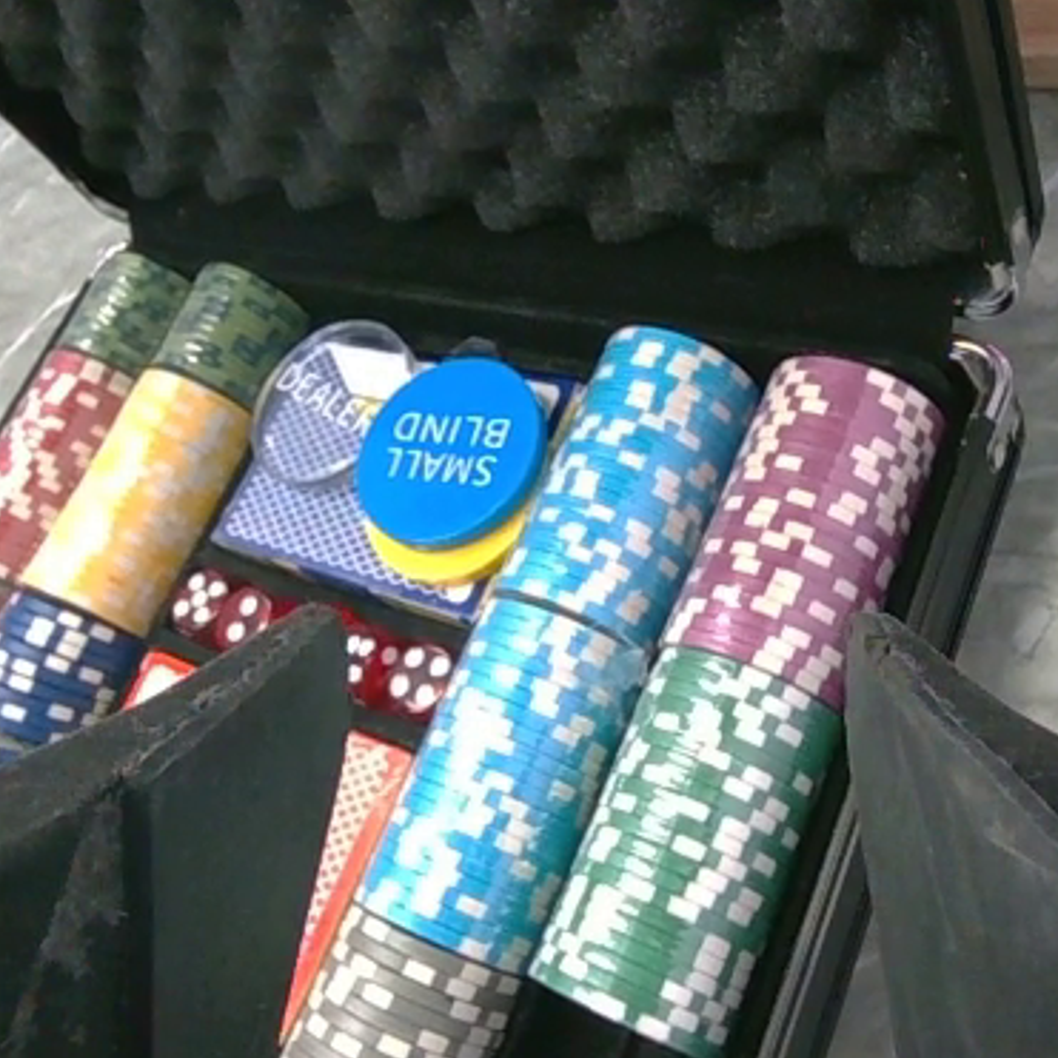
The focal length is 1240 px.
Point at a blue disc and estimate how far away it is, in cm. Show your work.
Position in the image: (452, 452)
Edge pixels: (362, 507), (538, 402)
Size in pixels = √((538 - 362)² + (507 - 402)²) = 205 px
Actual size ≈ 5.0 cm
Distance from the camera = focal length · actual size / size in pixels = 1240 · 5.0 / 205 = 30.2 cm
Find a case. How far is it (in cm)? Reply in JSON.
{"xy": [543, 72], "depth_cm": 26.6}
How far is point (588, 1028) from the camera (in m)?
0.243
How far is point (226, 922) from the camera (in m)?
0.105
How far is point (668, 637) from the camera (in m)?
0.248
